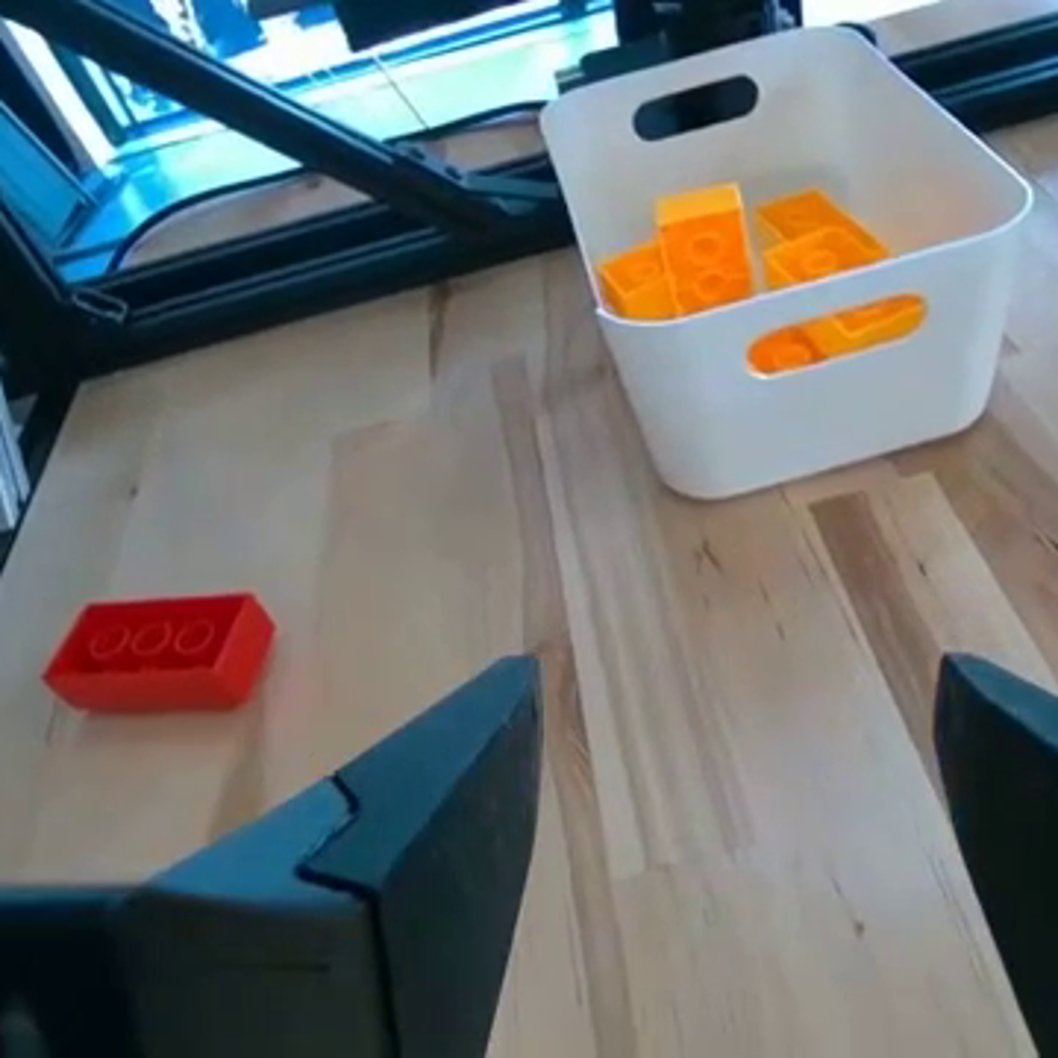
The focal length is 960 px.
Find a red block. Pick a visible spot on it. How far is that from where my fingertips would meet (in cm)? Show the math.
Where the fingertips would meet: at (750, 694), depth ≈ 10.9 cm
Red block: at (160, 656), depth ≈ 30.7 cm
Forward = object depth - fingertip depth = 30.7 - 10.9 = 19.8 cm
Right of the fingertips ≈ -17.2 cm
Down from the fingertips ≈ 2.2 cm
Straight-line distance = sqrt(forward^2 + right^2 + down^2) = sqrt(19.8^2 + (-17.2)^2 + 2.2^2) = 26.3 cm
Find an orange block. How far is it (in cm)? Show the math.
Position in the image: (695, 216)
Edges: (665, 257), (749, 240)
Size in pixels = sqrt((749 - 665)^2 + (257 - 240)^2) = 86 px
True size ≈ 3.2 cm
Depth = focal length * true size / size in pixels = 960 * 3.2 / 86 = 35.7 cm
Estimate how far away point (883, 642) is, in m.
0.28
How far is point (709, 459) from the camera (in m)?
0.32
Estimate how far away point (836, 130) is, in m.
0.43
